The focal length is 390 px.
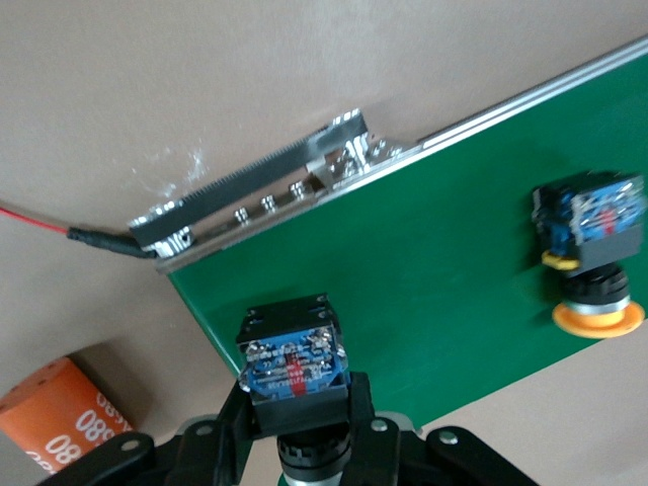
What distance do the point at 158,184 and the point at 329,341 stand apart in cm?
15.4

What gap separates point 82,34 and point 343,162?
14.9 cm

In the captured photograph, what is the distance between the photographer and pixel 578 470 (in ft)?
1.239

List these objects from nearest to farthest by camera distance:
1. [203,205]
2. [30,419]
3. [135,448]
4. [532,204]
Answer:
[135,448] → [203,205] → [532,204] → [30,419]

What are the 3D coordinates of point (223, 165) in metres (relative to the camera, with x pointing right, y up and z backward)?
(-0.061, 0.048, -0.232)

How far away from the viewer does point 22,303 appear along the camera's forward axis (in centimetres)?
23.8

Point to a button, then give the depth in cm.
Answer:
[295,366], 13.2 cm

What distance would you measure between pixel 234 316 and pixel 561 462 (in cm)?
36.5

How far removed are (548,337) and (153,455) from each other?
0.686 feet

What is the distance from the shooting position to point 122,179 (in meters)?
0.225

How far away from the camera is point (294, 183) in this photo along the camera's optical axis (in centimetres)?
19.2

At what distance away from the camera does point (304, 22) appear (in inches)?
8.44

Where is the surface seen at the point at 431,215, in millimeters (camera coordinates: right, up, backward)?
(50, 16, -189)

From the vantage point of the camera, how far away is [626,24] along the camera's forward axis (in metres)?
0.247

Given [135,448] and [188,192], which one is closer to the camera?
[135,448]

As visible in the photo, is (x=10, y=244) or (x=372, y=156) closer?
(x=372, y=156)

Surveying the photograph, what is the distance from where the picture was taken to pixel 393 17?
0.727ft

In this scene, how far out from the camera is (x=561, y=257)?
0.195m
